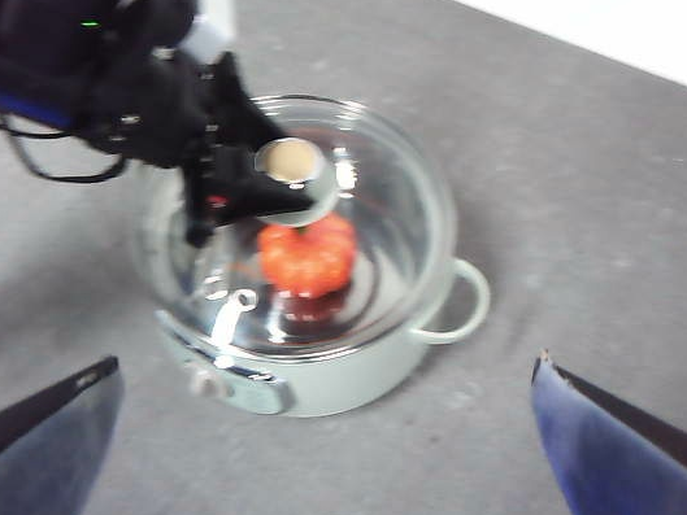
Prompt: Estimate the distance between the camera and the point at <324, 114>. Measure in centimetres. Reply in plain English.
Response: Seen from the camera, the point at <324, 114> lies at a depth of 48.9 cm.

Prompt: How far into the scene is the point at <379, 448>, counting from the camera? Measure in centimetres. Reply in plain English.
Response: Measured from the camera, the point at <379, 448> is 48.3 cm away.

Prompt: The point at <313, 68> from the point at <573, 276>, distance? Measure in centimetres. Reply in plain English.
Response: The estimated distance from the point at <573, 276> to the point at <313, 68> is 39.2 cm.

